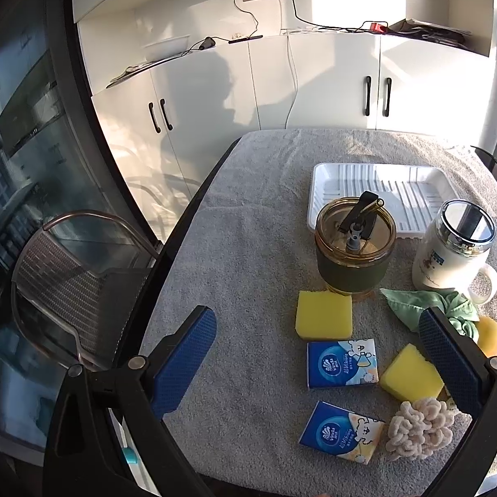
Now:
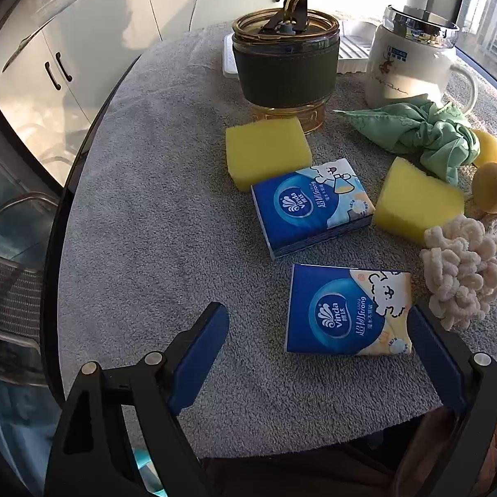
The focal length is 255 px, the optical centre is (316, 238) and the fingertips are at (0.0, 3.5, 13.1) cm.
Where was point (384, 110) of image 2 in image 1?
[418, 296]
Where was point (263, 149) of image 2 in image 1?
[322, 319]
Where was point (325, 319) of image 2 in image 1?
[325, 434]
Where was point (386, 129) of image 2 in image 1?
[412, 316]
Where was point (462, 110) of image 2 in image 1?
[478, 303]
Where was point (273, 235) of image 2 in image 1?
[312, 380]
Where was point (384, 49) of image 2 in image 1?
[429, 250]
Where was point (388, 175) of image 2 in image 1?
[397, 357]
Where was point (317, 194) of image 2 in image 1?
[346, 363]
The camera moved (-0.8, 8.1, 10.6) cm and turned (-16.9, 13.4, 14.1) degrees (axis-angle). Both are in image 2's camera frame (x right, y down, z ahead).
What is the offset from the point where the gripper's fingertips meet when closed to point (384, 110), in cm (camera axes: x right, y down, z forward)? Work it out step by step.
Match in image 1: (418, 296)
Lens distortion: too large to triangulate
Depth by eye ≈ 22.2 cm
Right of the camera ≈ 6.7 cm
Down from the camera ≈ -12.5 cm
Offset = (right, down, depth) - fingertips = (6.7, -12.5, 22.2) - (0.0, 3.5, 13.1) = (6.7, -16.0, 9.1) cm
Between the fingers? no
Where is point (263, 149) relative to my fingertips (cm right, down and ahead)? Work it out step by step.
Match in image 1: (322, 319)
Lens distortion: too large to triangulate
Depth by eye ≈ 18.8 cm
Right of the camera ≈ -4.1 cm
Down from the camera ≈ -6.9 cm
Offset = (right, down, depth) - fingertips = (-4.1, -6.9, 18.8) - (0.0, 3.5, 13.1) = (-4.1, -10.4, 5.7) cm
Between the fingers? no
